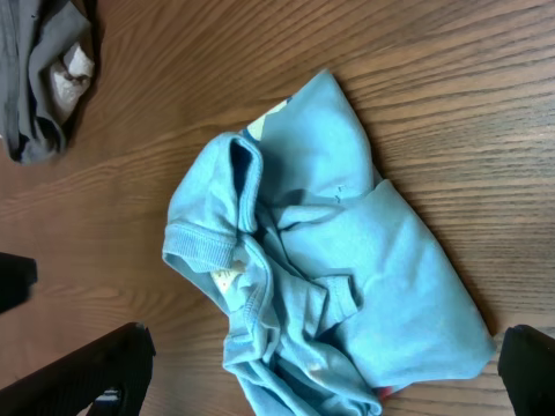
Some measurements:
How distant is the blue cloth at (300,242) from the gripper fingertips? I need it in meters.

approx. 0.141 meters

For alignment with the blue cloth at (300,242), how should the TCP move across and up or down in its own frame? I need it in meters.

0.017 meters left and 0.046 meters down

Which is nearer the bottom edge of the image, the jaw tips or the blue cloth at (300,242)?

the jaw tips

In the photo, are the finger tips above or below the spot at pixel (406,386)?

above

